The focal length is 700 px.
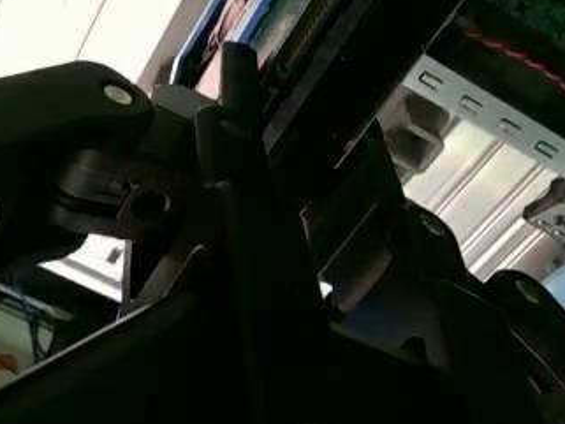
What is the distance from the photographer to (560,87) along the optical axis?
0.322 metres

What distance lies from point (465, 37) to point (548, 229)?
0.488 ft

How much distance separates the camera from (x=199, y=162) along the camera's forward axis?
0.108 meters

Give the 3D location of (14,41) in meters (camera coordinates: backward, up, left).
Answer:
(-0.481, 0.122, 0.192)

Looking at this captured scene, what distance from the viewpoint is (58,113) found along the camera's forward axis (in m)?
0.098

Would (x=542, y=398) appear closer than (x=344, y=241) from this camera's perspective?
Yes

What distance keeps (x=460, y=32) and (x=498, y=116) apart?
1.65 inches

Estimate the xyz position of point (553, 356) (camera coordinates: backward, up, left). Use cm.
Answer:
(-11.4, -2.3, -4.3)

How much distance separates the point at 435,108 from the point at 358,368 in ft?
1.418

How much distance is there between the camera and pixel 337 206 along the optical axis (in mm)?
140

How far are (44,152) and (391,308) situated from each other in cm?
5.9

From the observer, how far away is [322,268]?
0.136 metres

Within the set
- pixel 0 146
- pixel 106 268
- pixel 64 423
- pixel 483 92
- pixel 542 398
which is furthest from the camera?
pixel 106 268

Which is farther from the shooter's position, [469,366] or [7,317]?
[7,317]

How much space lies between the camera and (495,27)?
361 millimetres

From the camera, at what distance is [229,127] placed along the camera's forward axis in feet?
0.374

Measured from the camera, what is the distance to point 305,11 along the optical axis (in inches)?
5.41
